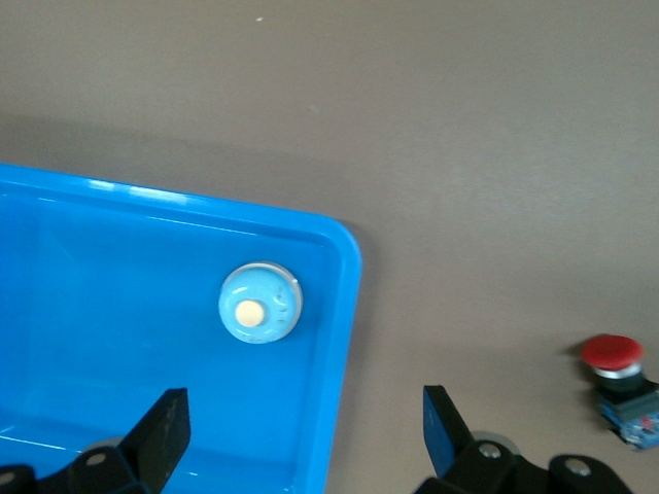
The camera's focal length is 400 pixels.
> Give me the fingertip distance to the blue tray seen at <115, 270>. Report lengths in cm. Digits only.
24.1
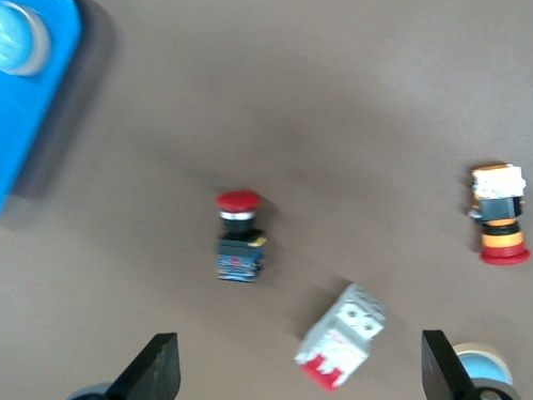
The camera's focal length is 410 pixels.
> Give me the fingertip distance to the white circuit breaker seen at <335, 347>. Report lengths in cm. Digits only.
17.8
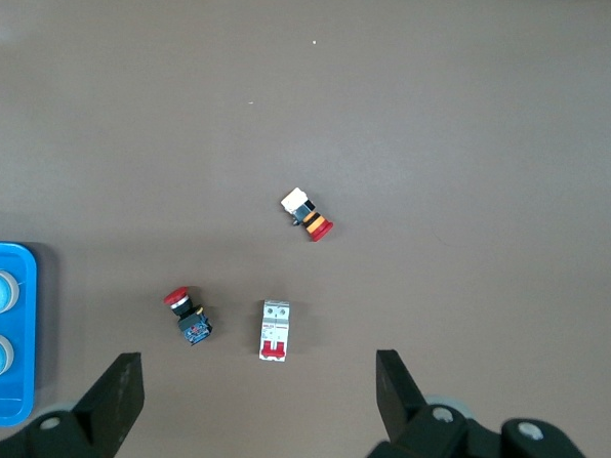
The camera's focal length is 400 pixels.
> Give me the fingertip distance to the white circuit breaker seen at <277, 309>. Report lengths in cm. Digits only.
39.4
